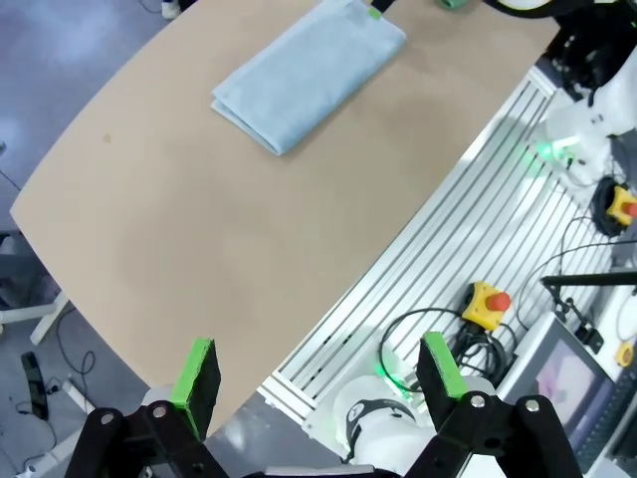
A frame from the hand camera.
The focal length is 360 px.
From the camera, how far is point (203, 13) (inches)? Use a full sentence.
The estimated depth of point (203, 13) from the camera is 23.2 in.

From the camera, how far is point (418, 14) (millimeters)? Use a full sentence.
Along the camera's viewing axis, point (418, 14) is 613 mm out.

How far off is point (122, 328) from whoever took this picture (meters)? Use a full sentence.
The distance between the lens and point (122, 328) is 0.546 m.

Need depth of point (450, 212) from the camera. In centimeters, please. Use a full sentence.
Point (450, 212) sits 73.1 cm from the camera.

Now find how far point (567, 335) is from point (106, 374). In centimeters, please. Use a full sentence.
In the real scene, point (106, 374) and point (567, 335) are separated by 172.1 cm, point to point.

